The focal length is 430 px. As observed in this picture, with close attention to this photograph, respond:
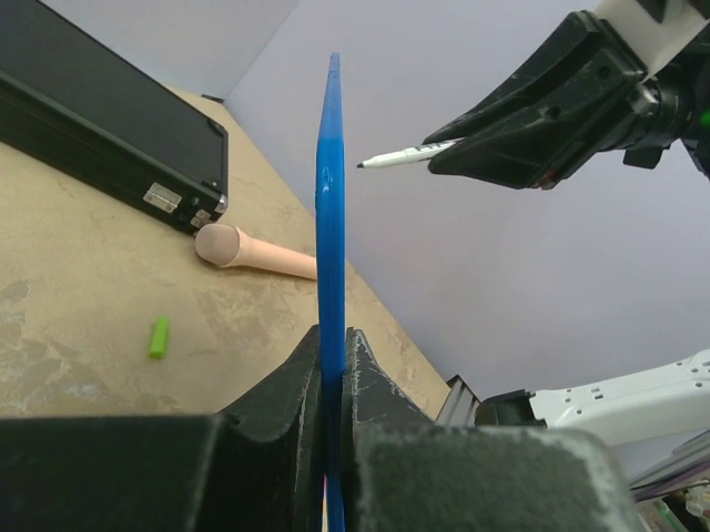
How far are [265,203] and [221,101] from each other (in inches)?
13.89

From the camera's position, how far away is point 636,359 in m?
0.67

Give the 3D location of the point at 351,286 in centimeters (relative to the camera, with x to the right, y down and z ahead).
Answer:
(-1.9, 2.9, 73.9)

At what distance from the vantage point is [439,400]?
693 mm

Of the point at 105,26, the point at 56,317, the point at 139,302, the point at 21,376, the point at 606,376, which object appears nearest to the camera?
the point at 21,376

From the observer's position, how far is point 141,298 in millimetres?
388

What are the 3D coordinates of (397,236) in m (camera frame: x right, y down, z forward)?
(0.065, -0.061, 0.800)

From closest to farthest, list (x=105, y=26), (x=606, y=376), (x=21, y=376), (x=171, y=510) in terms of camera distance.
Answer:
(x=171, y=510) < (x=21, y=376) < (x=105, y=26) < (x=606, y=376)

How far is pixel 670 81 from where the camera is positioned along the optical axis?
30.7 cm

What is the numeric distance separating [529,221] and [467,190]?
0.12m

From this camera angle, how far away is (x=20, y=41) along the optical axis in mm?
404

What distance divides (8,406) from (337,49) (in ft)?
2.50

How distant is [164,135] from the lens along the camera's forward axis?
19.07 inches

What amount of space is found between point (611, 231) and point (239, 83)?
0.76 metres

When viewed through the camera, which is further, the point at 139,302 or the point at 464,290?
the point at 464,290

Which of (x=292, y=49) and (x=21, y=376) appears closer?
(x=21, y=376)

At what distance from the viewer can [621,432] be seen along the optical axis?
0.43m

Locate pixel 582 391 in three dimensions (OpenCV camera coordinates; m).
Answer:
(0.233, 0.129, 0.453)

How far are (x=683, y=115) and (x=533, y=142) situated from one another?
0.13m

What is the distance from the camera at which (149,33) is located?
0.67 metres

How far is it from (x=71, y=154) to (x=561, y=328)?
2.325 ft

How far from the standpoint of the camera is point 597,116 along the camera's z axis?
26.2 cm

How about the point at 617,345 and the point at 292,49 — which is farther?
the point at 292,49
